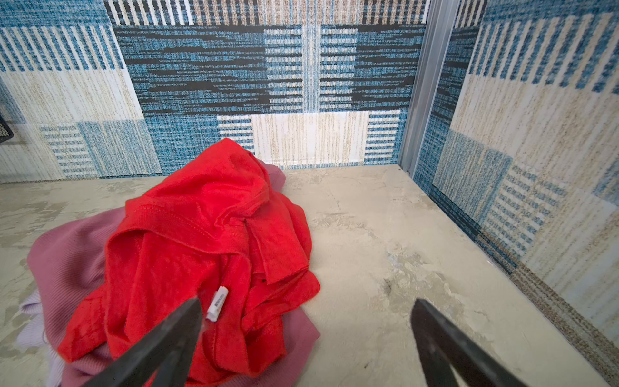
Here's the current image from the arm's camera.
**If the robot was trying to centre the dusty-rose cloth at (67, 258), did its aim overshoot to the left?**
no

**Does dragging the dusty-rose cloth at (67, 258) rightward take it away from the middle of the image?**
no

